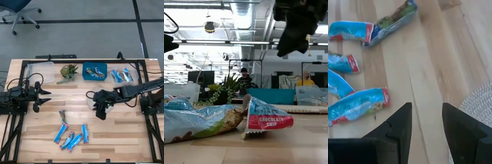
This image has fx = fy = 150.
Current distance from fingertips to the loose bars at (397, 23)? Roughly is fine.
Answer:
~22 cm
